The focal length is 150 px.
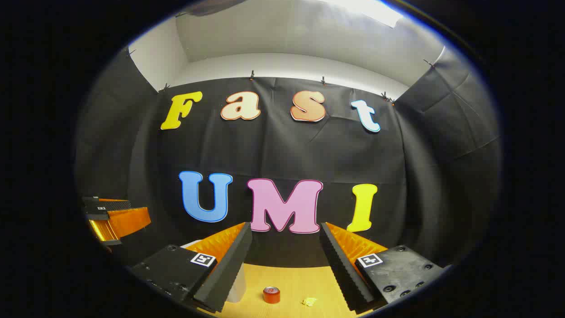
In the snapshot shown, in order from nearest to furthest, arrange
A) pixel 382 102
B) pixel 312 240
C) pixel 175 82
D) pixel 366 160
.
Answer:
1. pixel 312 240
2. pixel 366 160
3. pixel 382 102
4. pixel 175 82

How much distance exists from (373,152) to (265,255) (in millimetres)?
873

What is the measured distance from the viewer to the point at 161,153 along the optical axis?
0.63m

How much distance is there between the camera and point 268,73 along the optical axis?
1.08 m

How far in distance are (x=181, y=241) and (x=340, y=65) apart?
7.195 ft

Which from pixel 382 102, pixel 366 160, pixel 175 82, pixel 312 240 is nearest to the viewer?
pixel 312 240

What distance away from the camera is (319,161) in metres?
0.68

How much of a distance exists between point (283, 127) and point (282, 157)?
0.19m

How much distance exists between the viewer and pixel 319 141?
71.7 cm

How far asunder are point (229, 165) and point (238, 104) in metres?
0.42

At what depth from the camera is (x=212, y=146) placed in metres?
0.71

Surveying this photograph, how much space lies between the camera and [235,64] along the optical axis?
43.56 inches

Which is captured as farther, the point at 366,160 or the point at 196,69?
the point at 196,69

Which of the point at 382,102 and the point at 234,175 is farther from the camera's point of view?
the point at 382,102

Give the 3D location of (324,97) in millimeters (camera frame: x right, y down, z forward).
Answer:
(266, -452, 826)

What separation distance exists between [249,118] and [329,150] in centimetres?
46.9

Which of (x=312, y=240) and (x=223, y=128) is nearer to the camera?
(x=312, y=240)

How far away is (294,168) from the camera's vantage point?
0.67 m

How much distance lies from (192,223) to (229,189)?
0.34 m

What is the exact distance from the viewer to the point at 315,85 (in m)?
0.87

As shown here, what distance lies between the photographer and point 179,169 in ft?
2.17

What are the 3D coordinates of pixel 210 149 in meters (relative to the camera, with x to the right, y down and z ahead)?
(-0.385, -0.064, 0.705)

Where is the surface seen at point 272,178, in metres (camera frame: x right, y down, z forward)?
(-0.048, 0.104, 0.658)
